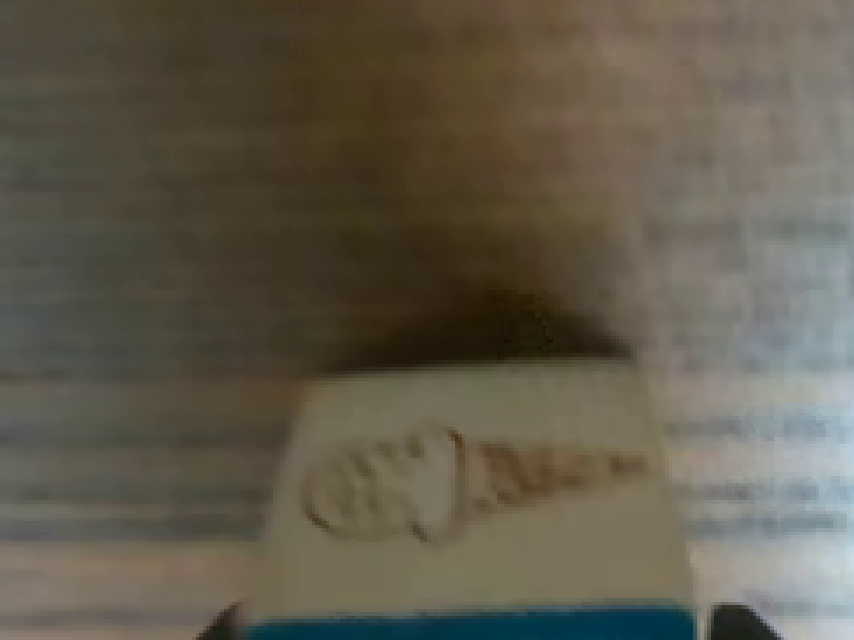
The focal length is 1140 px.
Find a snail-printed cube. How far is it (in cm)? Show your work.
Location: (470, 638)
Edge pixels: (243, 619), (691, 619)
Size in pixels = 691 − 243 = 448 px
Physical size ≈ 2.9 cm
Depth = focal length × physical size / size in pixels = 1140 × 2.9 / 448 = 7.4 cm
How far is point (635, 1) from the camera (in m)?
0.085
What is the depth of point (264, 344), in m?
0.098
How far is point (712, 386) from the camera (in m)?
0.099
